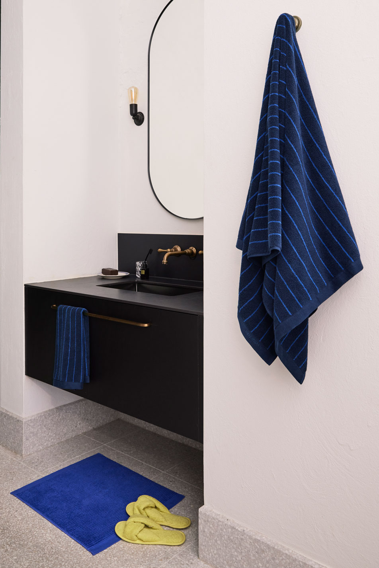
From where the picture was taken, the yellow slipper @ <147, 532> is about 8 ft away.
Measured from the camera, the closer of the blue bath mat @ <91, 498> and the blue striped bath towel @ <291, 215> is the blue striped bath towel.
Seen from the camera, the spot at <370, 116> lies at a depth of 6 ft.
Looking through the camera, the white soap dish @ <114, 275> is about 10 ft away.
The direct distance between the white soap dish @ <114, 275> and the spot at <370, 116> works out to 5 ft.
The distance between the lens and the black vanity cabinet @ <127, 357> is 8 ft.
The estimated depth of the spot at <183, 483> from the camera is 9 ft.
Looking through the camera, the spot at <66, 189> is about 10 ft away.
